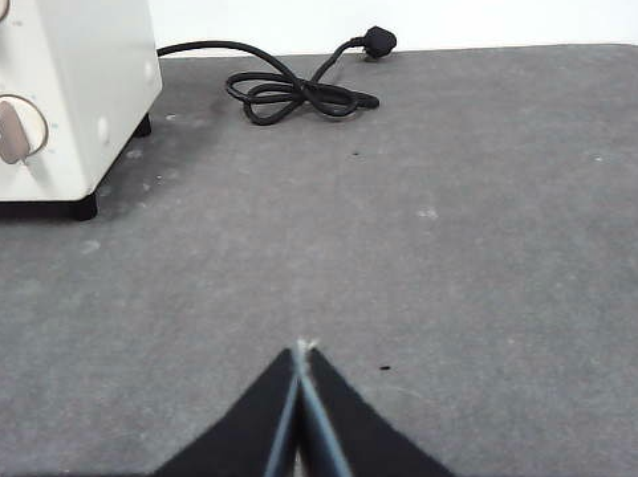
From where the picture was taken, the spot at (606,31) is about 72.9 centimetres away.
From where the picture was taken, the spot at (618,288) is about 34.5 centimetres away.
From where the picture was taken, the spot at (417,281) is about 35.2 centimetres away.
From where the picture was taken, the spot at (98,13) is about 39.9 centimetres away.
From where the picture was taken, the spot at (613,321) is about 32.2 centimetres away.
From where the picture was taken, the spot at (433,206) is about 42.6 centimetres away.
